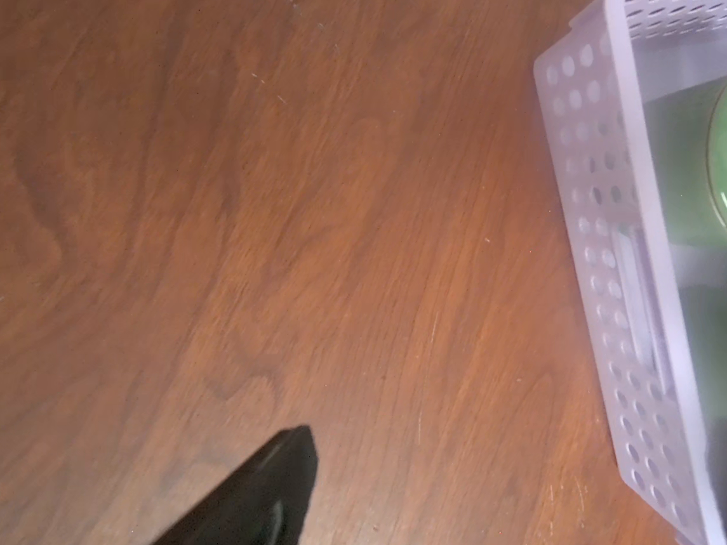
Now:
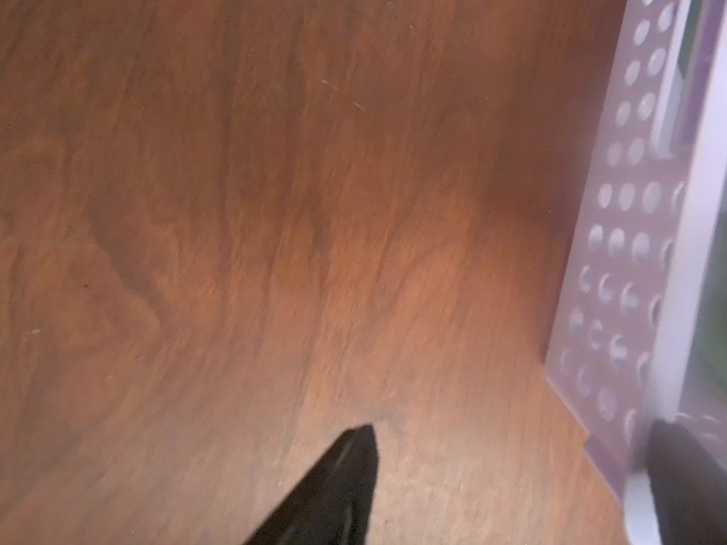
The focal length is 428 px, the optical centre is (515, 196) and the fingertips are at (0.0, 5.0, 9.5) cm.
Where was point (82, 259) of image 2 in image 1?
out of view
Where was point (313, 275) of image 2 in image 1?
[217, 234]
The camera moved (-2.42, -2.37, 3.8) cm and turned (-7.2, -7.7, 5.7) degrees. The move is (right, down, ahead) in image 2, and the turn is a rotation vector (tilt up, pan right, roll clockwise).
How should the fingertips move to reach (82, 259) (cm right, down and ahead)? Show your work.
Match in image 1: out of view, so can't triangulate
Estimated depth: about 12.8 cm
Right of the camera = (x - centre x) * depth / focal length = (82 - 515) * 12.8 / 428 = -12.9 cm
Down from the camera = (y - centre y) * depth / focal length = (259 - 196) * 12.8 / 428 = 1.9 cm
Offset = (right, down, depth) - fingertips = (-12.9, 1.9, 12.8) - (0.0, 5.0, 9.5) = (-12.9, -3.1, 3.3) cm
Would closing now pinch that exact spot? no
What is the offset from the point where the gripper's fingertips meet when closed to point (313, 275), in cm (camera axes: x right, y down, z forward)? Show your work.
Match in image 1: (217, 234)
Lens distortion: small
With the camera's turn undone = (217, 234) rotated by (7.2, 7.7, -5.7) degrees = (299, 204)
Parallax in y = 204 - 275 = -71 px
Pixels from centre = 204 - 196 = 8 px
Depth = (focal length * move down - pixels from centre * move ahead) / parallax = (428 * (-2.37) - 8 * 3.8) / (-71) = (-1014.36 - 30.4) / (-71) = -1044.76 / (-71) = 14.7 cm
Right of the camera: about -6.9 cm
Down from the camera: about 2.5 cm
Offset = (right, down, depth) - fingertips = (-6.9, 2.5, 14.7) - (0.0, 5.0, 9.5) = (-6.9, -2.5, 5.2) cm
Would closing now pinch that exact spot? no
